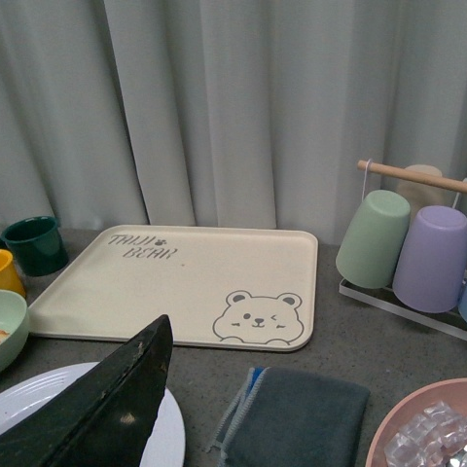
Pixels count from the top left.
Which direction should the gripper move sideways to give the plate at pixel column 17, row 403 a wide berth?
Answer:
right
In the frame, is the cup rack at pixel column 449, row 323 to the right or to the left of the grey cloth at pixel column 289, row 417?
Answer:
right
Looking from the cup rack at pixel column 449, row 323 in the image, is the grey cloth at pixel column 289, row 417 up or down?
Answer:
down
